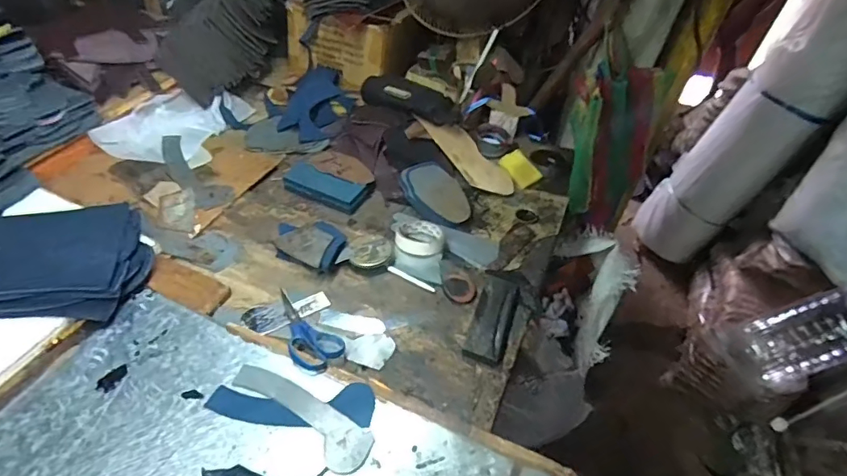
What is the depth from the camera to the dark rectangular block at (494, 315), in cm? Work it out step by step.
Opposite edges: (507, 280), (479, 361)
Physical size parallel to the image plane ≈ 13.0 cm
Size in the image = sqrt((507 - 479)^2 + (361 - 280)^2) = 86 px
Focal length ≈ 500 px
Distance from the camera = focal length * physical size / size in the image = 500 * 13.0 / 86 = 75.6 cm
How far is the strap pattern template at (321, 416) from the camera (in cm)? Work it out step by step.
Opposite edges: (234, 377), (366, 460)
Physical size parallel to the image plane ≈ 19.0 cm
Size in the image = sqrt((366 - 234)^2 + (460 - 377)^2) = 156 px
Distance from the camera = focal length * physical size / size in the image = 500 * 19.0 / 156 = 60.9 cm
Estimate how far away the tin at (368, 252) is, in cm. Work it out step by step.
Opposite edges: (349, 254), (393, 254)
Physical size parallel to the image plane ≈ 7.4 cm
Size in the image = 393 - 349 = 44 px
Distance from the camera = focal length * physical size / size in the image = 500 * 7.4 / 44 = 84.1 cm
